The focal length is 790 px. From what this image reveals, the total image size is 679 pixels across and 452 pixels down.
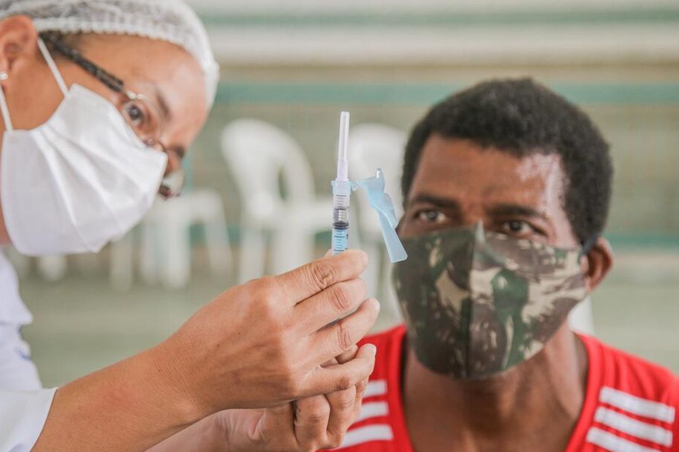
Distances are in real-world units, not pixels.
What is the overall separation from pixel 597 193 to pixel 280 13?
5968 millimetres

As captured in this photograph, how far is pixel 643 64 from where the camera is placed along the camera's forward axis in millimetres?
6427

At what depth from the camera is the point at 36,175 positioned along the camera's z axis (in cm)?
134

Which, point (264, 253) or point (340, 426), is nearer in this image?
point (340, 426)

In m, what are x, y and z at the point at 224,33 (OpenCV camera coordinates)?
(-1.00, -1.67, 6.94)

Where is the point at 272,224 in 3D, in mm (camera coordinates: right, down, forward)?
(-452, -7, 5369)

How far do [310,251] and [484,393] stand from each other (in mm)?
4783

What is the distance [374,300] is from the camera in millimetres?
931

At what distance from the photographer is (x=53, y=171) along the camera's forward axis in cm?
135

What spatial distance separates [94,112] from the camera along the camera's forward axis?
136 centimetres

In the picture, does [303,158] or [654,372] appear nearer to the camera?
[654,372]

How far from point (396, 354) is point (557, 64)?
5.68 m

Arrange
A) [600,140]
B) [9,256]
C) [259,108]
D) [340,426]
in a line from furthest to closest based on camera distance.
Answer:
[259,108] → [9,256] → [600,140] → [340,426]

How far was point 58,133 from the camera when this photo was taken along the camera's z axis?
4.46 feet

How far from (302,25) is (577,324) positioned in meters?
4.68

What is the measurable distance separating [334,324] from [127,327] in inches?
145

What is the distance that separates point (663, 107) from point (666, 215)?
2.87 ft

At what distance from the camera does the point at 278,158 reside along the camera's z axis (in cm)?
570

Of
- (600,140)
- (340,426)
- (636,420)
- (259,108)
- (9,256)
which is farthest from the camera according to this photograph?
(259,108)

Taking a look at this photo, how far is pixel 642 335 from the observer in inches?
166

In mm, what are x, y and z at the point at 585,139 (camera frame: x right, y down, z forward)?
(434, -153, 1397)

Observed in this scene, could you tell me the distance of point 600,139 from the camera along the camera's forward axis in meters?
1.46

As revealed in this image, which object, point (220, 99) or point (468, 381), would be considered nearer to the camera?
point (468, 381)
